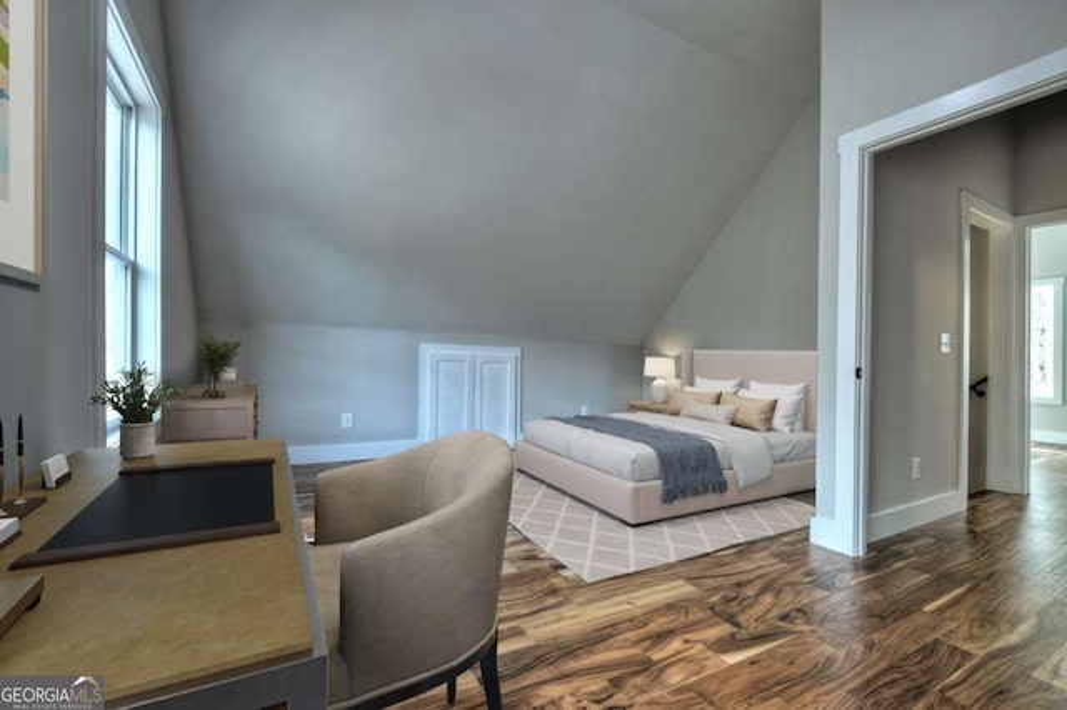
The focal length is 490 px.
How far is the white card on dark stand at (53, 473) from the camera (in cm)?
104.7
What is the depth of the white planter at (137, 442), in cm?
132.2
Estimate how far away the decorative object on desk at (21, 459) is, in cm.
93.5
